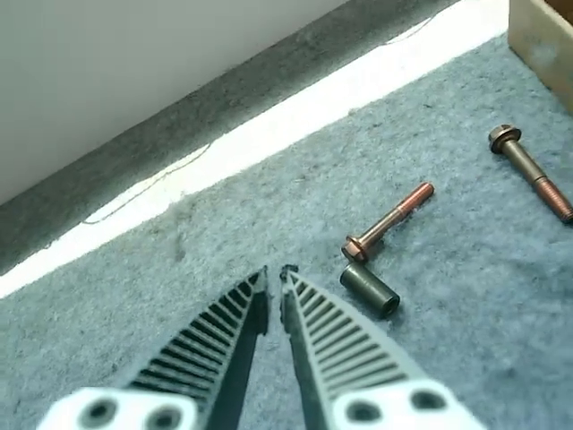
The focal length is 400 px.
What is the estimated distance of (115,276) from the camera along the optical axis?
1.160 ft

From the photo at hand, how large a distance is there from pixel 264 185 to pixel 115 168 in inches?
8.09

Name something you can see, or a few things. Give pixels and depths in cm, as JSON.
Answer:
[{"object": "loose sleeve", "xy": [369, 289], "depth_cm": 24.1}]

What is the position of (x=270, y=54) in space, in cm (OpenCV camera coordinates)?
(-1.8, -18.5, 46.7)

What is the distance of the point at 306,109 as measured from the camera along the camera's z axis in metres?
0.384

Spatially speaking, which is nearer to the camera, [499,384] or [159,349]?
[159,349]

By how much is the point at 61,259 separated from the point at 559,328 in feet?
1.339

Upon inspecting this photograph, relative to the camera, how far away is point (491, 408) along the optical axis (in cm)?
19.7

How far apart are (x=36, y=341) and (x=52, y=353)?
0.090ft

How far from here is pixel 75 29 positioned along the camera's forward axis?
411 mm

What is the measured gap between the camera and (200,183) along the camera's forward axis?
0.382m

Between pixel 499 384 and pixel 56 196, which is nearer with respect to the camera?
pixel 499 384

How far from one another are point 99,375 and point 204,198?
0.162 m

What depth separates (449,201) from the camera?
27.0 cm

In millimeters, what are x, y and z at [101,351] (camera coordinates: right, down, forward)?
(-142, 105, 311)

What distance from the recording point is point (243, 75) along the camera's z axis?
0.463 meters

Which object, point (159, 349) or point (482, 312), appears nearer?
point (159, 349)

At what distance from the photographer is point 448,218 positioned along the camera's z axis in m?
0.264
